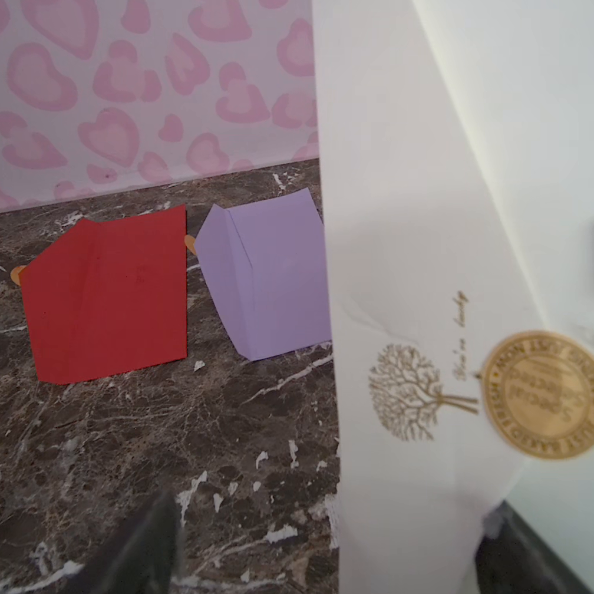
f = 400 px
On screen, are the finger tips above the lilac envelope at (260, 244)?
no
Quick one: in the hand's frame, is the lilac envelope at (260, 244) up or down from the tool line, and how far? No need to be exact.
down by 8 cm
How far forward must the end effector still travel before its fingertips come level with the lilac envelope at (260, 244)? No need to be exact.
around 36 cm
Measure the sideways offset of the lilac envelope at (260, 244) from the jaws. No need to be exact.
left by 7 cm
